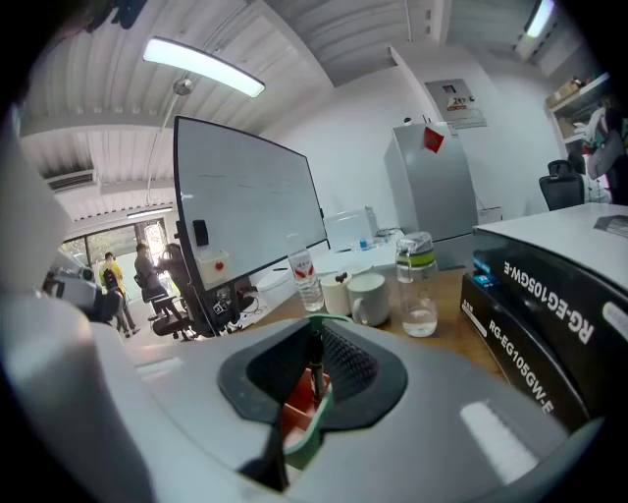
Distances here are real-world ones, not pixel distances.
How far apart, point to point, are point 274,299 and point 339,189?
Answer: Around 5.5 feet
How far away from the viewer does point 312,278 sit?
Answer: Around 1.3 feet
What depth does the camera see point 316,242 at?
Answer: Around 4.5 feet
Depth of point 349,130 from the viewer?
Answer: Around 5.0 feet
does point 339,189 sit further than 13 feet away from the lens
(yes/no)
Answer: No
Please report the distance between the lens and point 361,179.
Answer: Around 5.3 feet
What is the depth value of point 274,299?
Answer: Around 6.3 feet
